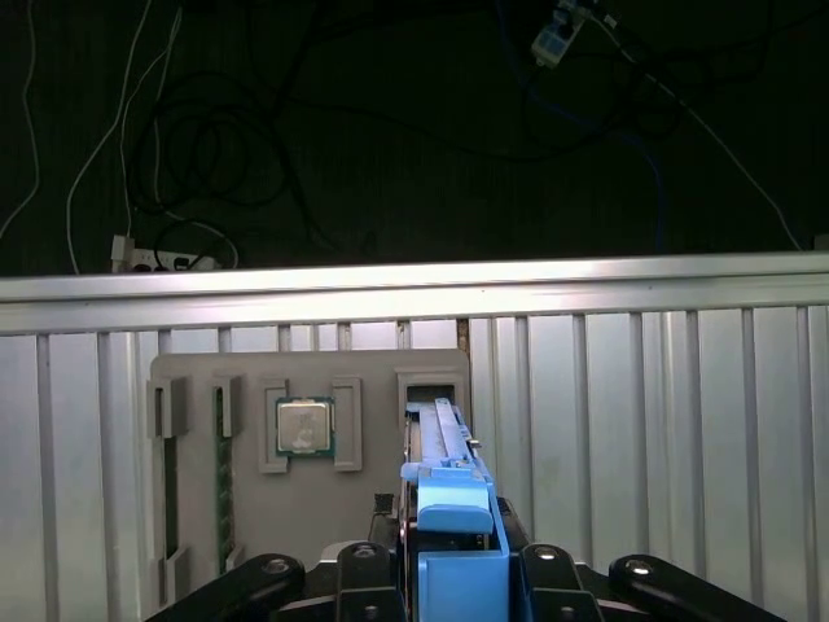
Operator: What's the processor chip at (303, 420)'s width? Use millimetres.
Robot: roughly 34 millimetres
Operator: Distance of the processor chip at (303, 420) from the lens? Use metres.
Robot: roughly 0.322 metres
